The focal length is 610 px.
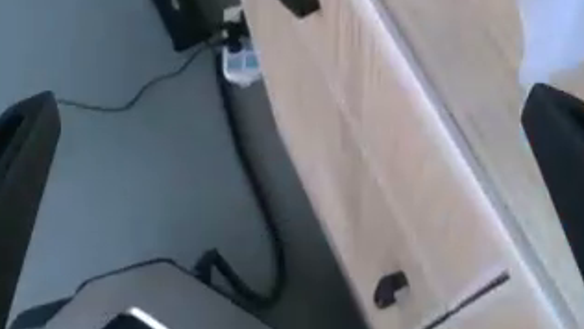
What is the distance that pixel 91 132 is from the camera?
123.2 centimetres

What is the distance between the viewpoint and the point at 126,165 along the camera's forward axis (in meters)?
1.211

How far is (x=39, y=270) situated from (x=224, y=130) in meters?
0.453

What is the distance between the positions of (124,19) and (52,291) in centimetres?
59.4

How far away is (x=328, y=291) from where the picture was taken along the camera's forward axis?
1.128 meters

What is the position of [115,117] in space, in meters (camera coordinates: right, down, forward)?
(-0.371, -0.099, 1.239)

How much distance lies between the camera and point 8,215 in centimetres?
9.0

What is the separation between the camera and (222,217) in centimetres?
117.6

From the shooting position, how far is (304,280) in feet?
3.725

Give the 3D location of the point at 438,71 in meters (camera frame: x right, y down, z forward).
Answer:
(0.051, -0.033, 0.214)

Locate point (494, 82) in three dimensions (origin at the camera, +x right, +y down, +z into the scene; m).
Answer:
(0.070, -0.029, 0.213)

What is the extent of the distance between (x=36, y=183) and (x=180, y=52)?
1.211 meters

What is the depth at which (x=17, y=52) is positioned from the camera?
1292 mm

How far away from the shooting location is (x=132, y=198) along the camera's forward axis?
1190 mm

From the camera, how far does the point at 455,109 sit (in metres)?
0.209

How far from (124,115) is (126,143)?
0.203 feet
